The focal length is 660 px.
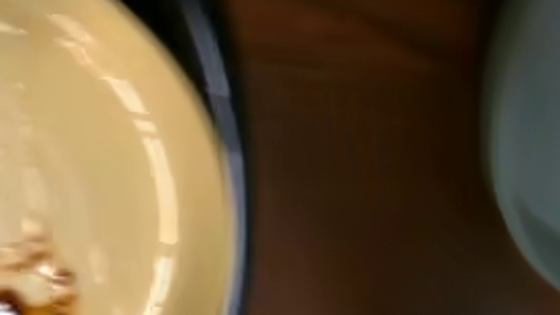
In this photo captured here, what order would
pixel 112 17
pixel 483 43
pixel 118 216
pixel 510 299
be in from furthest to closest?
pixel 510 299 > pixel 483 43 > pixel 118 216 > pixel 112 17

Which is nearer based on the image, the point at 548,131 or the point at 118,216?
the point at 118,216

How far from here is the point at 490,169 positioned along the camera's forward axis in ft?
0.795

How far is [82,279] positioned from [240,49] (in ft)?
0.271

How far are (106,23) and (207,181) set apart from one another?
51mm

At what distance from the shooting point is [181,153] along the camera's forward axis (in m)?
0.179

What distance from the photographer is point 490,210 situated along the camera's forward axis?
253mm

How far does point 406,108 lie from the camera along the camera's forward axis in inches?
8.74

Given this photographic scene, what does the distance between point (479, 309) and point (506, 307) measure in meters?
0.013

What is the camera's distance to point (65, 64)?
16.6cm

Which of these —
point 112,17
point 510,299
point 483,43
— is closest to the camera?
point 112,17

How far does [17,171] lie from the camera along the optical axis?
173 mm

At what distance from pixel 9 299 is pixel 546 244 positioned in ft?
0.609

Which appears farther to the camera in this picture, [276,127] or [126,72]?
[276,127]

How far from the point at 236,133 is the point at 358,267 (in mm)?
81

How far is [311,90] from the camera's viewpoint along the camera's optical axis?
0.676ft

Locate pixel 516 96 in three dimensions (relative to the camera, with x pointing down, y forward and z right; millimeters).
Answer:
(-20, 230, 78)

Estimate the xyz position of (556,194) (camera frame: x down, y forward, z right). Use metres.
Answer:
(0.014, 0.255, 0.102)

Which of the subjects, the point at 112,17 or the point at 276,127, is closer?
the point at 112,17

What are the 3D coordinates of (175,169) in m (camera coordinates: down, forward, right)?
(0.003, 0.183, -0.030)

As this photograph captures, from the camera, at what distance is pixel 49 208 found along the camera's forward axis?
18.0 centimetres

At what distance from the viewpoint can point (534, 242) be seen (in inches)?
9.40

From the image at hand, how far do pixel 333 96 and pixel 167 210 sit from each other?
0.208ft
